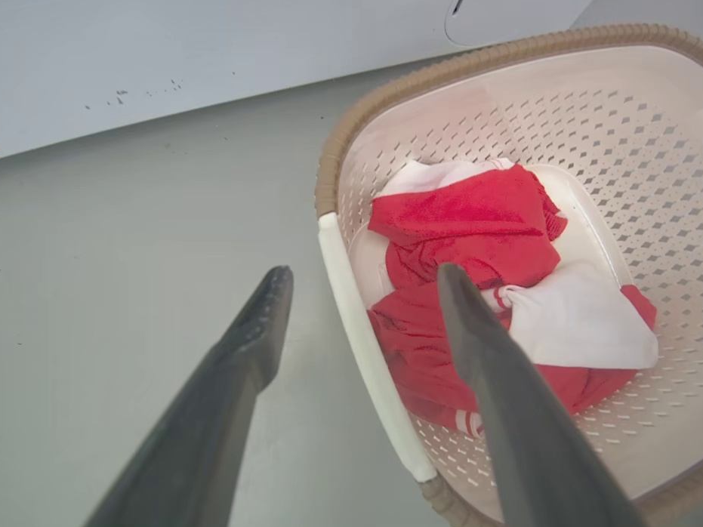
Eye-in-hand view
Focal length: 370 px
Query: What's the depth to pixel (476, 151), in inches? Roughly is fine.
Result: Approximately 12 in
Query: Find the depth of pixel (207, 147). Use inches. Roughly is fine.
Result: Approximately 14 in
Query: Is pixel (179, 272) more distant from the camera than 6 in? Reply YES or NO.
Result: YES
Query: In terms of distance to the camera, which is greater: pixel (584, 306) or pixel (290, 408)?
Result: Pixel (290, 408)
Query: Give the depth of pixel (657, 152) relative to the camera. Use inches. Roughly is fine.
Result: Approximately 11 in
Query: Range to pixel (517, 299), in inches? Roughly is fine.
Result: Approximately 10 in
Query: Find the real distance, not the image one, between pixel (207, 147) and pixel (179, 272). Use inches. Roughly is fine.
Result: Approximately 5 in
